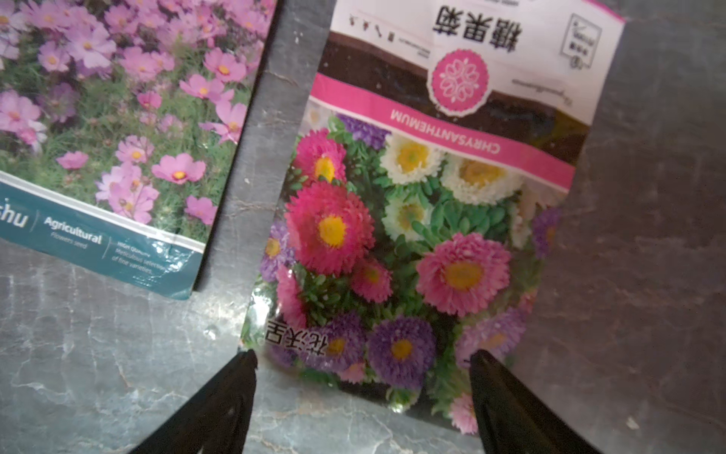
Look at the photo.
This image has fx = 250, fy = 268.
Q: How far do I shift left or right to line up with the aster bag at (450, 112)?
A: 3.7 centimetres to the right.
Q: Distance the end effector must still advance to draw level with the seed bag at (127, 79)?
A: 4.9 centimetres.
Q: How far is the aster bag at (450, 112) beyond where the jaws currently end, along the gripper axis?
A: 5.0 centimetres.
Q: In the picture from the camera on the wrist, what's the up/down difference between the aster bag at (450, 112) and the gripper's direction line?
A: 7.9 centimetres up.
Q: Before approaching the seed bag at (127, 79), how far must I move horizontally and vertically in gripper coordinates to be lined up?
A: 9.2 centimetres to the left and 9.0 centimetres up.
